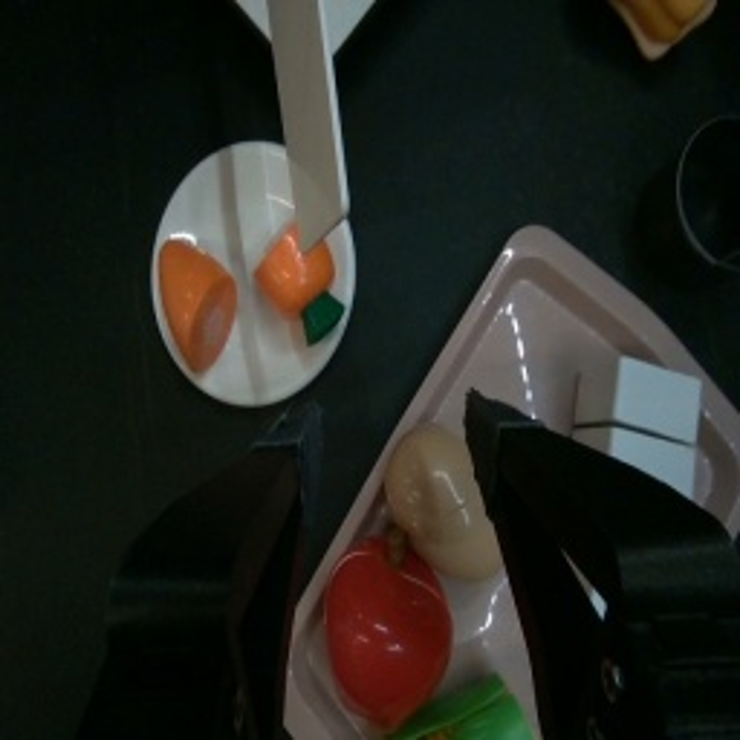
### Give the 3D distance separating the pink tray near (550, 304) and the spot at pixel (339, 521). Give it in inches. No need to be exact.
5

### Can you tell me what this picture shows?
It shows a black gripper above a dark surface with toy food on a white oval plate and in a pinkish tray.

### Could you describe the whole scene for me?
Two black gripper fingers reach in from the bottom of the view, over a pale pink tray holding a red toy fruit or vegetable, a tan rounded piece, something green and a white block-like item. To the upper left, a white oval plate holds a toy carrot in two pieces, with a light-coloured flat blade or utensil over it. A dark cup-like object and part of a yellowish item are near the right edge.

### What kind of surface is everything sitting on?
Everything sits on a dark, nearly black surface.

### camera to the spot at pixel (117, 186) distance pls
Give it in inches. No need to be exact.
9

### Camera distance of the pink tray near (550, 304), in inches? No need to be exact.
9

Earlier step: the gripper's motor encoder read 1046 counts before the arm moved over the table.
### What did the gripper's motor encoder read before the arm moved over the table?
1046 counts

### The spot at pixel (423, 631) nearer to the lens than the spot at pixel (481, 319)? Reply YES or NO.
YES.

